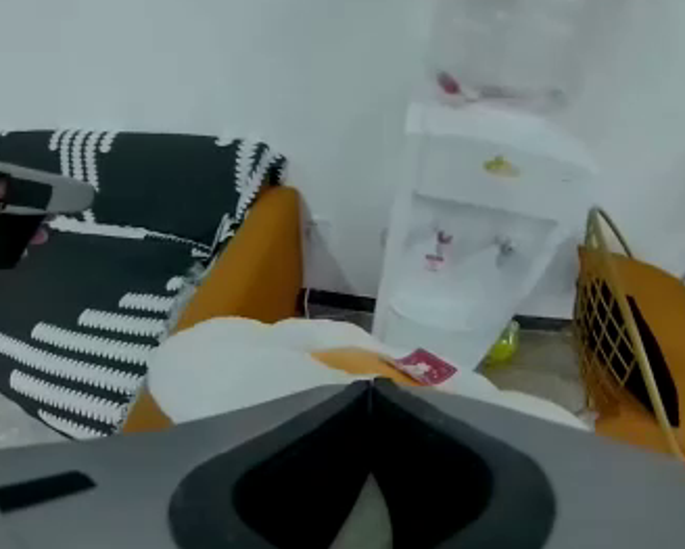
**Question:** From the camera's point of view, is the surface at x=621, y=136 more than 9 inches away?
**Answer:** Yes.

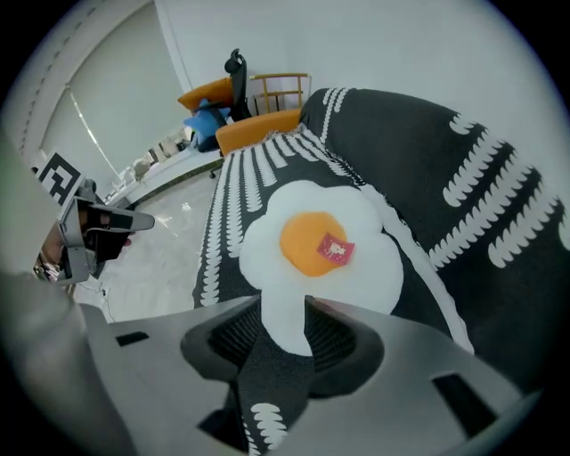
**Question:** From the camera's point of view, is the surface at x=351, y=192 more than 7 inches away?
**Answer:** Yes.

